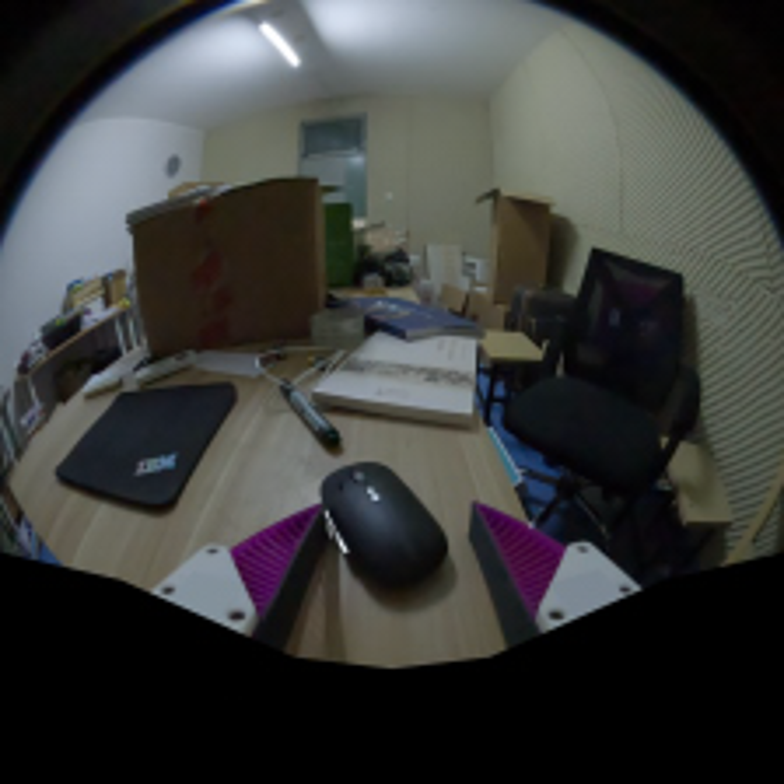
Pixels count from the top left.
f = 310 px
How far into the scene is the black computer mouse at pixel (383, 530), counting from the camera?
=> Roughly 155 mm
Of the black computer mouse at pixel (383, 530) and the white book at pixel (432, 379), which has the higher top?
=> The black computer mouse
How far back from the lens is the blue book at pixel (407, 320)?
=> Roughly 547 mm
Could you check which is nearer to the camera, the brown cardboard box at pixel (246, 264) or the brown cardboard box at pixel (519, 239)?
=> The brown cardboard box at pixel (246, 264)
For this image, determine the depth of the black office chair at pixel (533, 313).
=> Roughly 1500 mm
